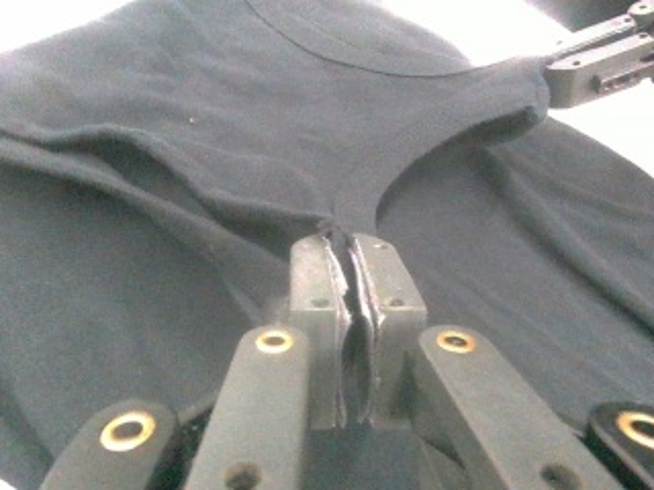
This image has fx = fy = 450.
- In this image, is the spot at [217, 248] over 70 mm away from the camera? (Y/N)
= Y
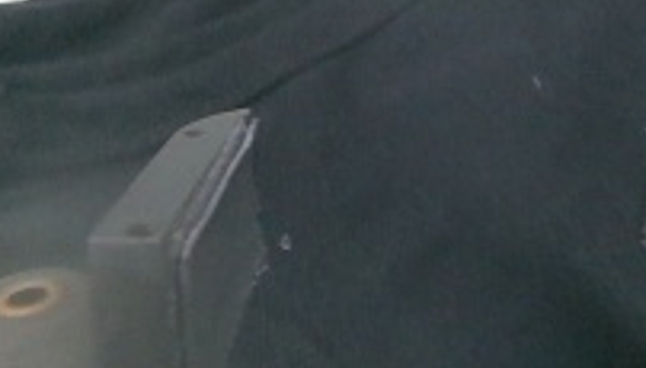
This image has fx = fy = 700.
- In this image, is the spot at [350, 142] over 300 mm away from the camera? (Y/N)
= N
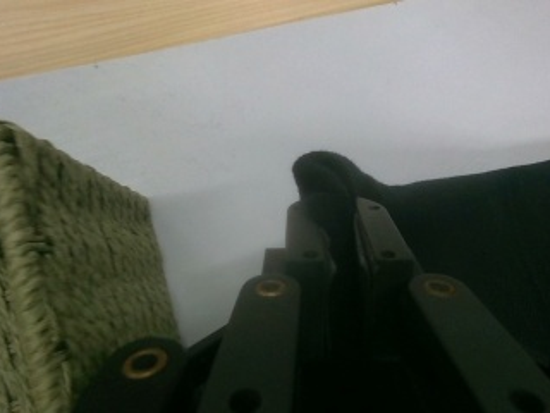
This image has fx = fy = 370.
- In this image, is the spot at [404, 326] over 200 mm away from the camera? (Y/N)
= N
